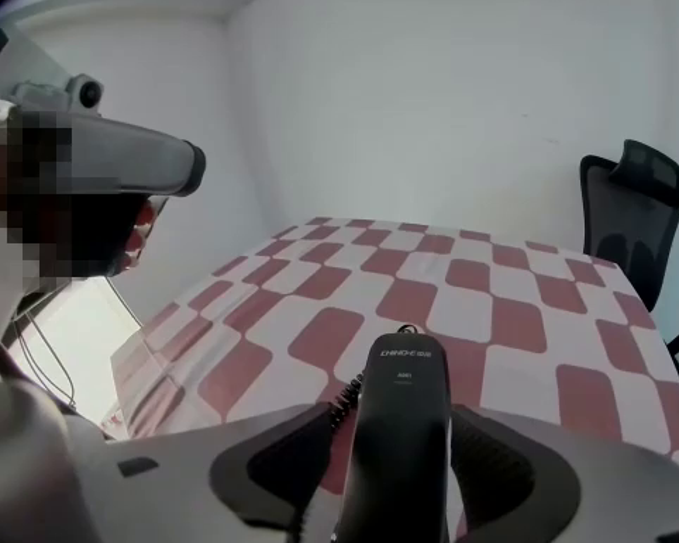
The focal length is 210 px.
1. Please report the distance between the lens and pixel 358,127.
92 cm
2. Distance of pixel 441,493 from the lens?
6 cm
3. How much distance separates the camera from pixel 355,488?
7 cm
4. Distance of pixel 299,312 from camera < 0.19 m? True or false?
false
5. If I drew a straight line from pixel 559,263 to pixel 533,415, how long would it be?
31 cm
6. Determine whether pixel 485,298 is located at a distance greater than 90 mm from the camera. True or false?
true
